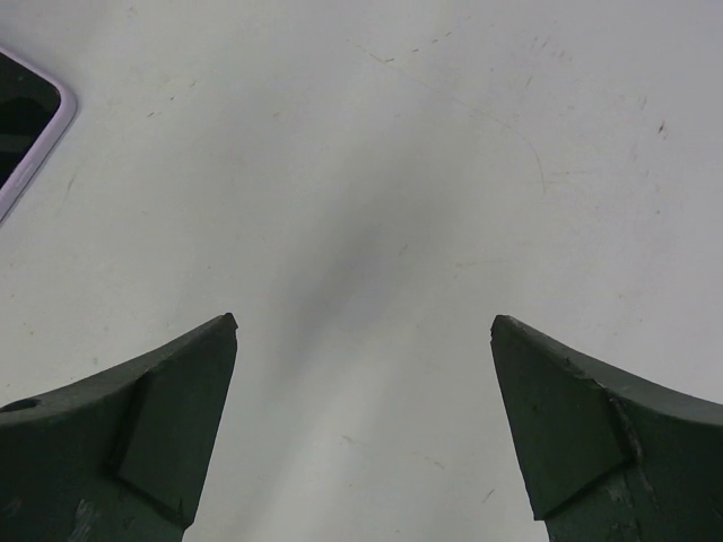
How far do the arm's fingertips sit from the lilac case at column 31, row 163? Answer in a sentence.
The distance from the fingertips to the lilac case at column 31, row 163 is 23.6 centimetres.
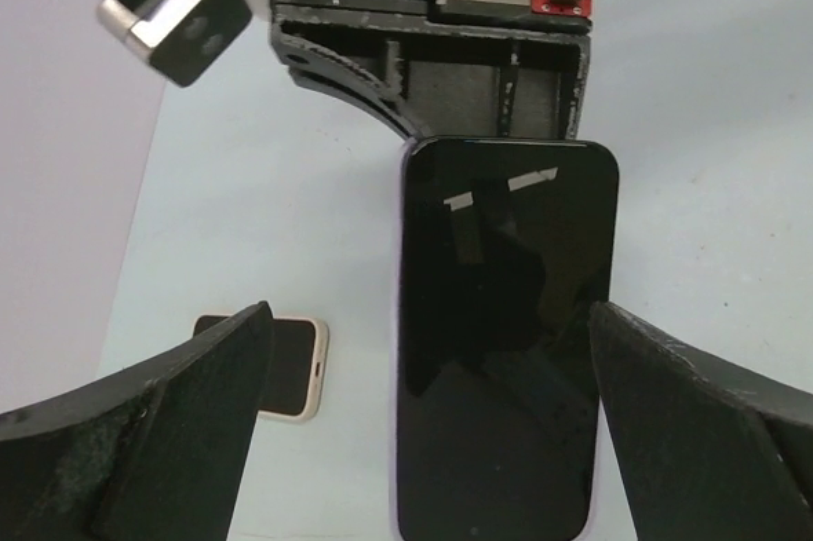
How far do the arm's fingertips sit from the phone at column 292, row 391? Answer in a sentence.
The distance from the fingertips to the phone at column 292, row 391 is 27.9 centimetres.
